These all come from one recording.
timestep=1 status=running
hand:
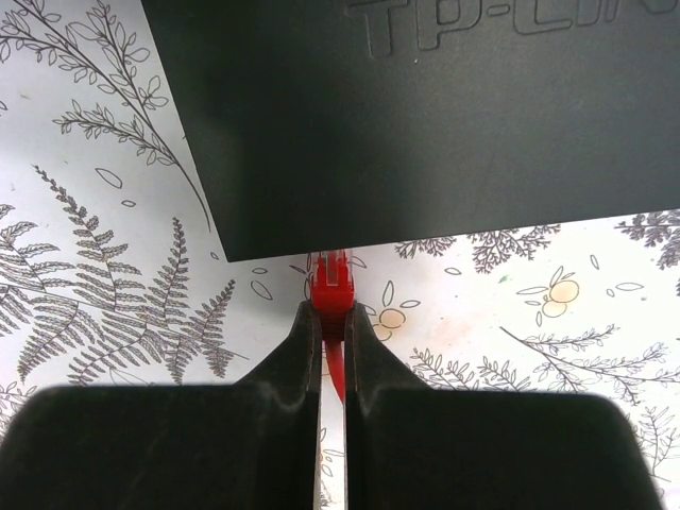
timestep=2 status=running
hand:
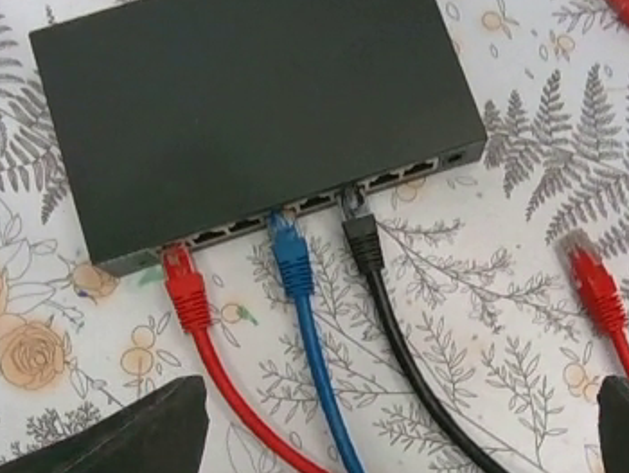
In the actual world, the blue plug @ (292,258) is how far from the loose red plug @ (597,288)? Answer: approx 12.0 centimetres
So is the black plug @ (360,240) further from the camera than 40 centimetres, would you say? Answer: no
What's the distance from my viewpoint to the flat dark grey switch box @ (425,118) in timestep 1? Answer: The camera is 9.2 centimetres from the flat dark grey switch box @ (425,118) in timestep 1.
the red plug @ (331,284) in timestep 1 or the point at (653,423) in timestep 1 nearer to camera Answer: The red plug @ (331,284) in timestep 1.
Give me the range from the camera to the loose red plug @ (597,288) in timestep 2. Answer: That's 26.6 centimetres.
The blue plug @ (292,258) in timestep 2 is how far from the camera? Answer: Roughly 27.7 centimetres.
